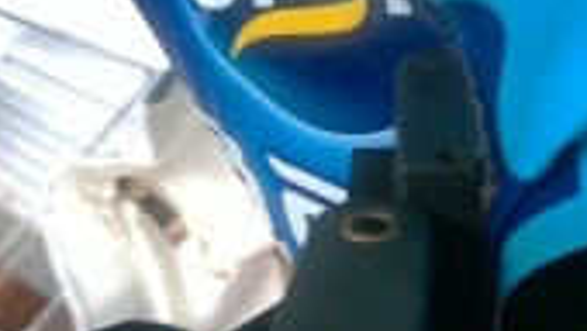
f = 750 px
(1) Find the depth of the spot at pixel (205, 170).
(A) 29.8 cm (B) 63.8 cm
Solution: A
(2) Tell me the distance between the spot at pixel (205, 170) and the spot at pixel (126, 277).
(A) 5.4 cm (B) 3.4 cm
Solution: A
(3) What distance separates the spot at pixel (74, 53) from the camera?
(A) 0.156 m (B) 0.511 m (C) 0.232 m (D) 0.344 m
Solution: B
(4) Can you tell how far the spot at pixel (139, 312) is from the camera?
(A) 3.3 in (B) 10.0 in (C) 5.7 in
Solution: B
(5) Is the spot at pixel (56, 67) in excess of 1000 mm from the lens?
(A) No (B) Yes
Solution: A
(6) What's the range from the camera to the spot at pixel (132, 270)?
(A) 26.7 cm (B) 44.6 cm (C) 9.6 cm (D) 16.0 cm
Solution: A
